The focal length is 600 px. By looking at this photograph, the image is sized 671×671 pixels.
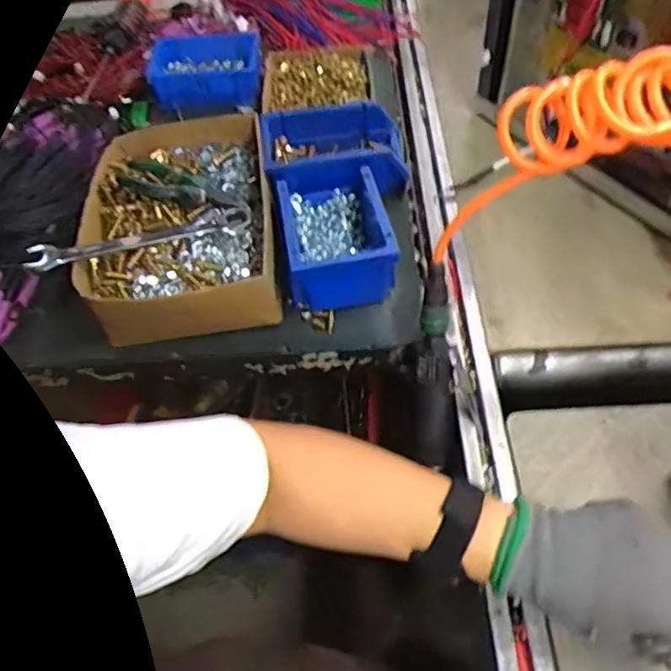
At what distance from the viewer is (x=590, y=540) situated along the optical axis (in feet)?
1.20

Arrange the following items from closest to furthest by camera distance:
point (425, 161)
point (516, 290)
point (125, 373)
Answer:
point (125, 373) < point (516, 290) < point (425, 161)

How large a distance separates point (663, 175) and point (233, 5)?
611 millimetres

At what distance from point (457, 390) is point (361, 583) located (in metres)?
0.73

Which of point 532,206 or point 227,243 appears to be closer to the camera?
point 227,243

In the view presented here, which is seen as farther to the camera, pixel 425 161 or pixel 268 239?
pixel 425 161

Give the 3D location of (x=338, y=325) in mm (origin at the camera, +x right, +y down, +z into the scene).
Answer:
(3, -9, 580)

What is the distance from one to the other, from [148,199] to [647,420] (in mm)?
521

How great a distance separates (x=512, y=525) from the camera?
383 mm

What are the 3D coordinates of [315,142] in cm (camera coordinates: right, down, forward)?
(-2.3, -22.1, 69.1)

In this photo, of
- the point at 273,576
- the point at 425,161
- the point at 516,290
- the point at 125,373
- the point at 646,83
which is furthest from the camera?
the point at 273,576

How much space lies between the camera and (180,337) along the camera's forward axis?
57.7cm

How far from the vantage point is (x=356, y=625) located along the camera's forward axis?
1111 millimetres

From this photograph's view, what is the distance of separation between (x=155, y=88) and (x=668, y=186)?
623 mm

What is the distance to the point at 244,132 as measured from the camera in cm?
66.6

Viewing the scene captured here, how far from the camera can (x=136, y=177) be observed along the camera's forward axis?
628 mm

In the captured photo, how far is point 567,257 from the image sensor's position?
680 mm

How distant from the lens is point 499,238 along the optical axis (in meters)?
0.69

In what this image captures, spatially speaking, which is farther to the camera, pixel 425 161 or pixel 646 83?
pixel 425 161

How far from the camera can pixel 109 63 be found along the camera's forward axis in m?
0.76

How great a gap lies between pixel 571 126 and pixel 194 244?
353 millimetres

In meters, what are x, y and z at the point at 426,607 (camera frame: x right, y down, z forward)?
(0.166, 0.494, 1.099)

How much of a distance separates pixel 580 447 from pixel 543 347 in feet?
0.37
